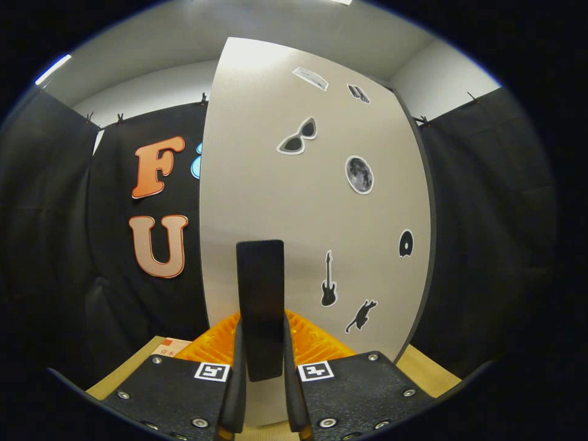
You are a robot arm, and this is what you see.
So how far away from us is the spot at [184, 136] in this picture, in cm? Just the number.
70
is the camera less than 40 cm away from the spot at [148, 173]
No
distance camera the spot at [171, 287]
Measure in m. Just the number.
0.65
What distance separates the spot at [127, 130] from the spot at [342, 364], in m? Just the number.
1.22
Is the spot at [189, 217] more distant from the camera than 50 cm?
Yes
